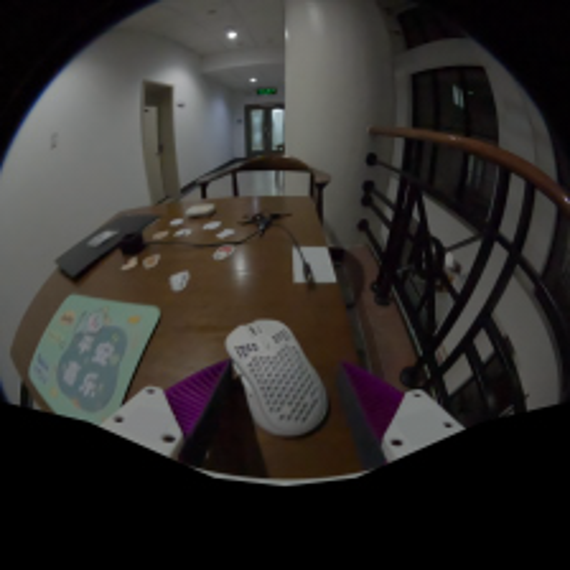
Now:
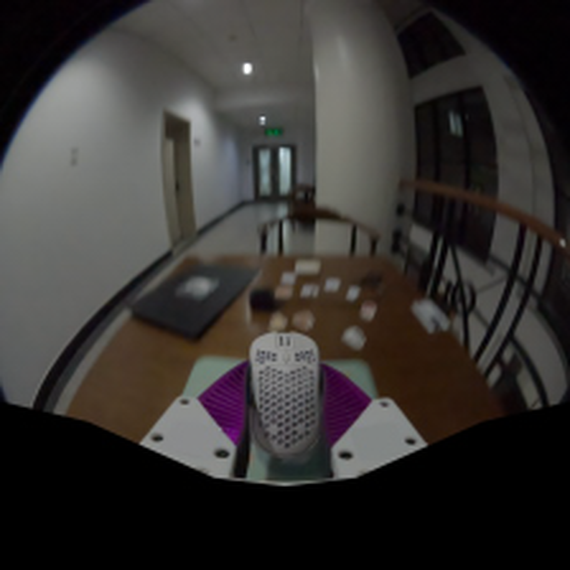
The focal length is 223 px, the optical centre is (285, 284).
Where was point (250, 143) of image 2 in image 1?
[242, 103]
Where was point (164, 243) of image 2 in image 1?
[144, 201]
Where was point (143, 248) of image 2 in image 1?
[123, 209]
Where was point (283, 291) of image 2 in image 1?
[161, 234]
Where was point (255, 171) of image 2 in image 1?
[247, 129]
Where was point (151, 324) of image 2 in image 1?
[64, 271]
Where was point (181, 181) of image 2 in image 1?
[165, 143]
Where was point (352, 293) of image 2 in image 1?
[225, 233]
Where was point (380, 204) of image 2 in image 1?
[347, 154]
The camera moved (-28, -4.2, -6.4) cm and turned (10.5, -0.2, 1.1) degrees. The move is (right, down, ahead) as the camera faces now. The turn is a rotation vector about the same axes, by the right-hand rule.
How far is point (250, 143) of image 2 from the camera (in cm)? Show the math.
In image 1: (242, 103)
Lens distortion: too large to triangulate
Depth ~ 574.6 cm
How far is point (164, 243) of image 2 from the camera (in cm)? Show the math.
In image 1: (144, 201)
Lens distortion: too large to triangulate
Depth ~ 265.6 cm
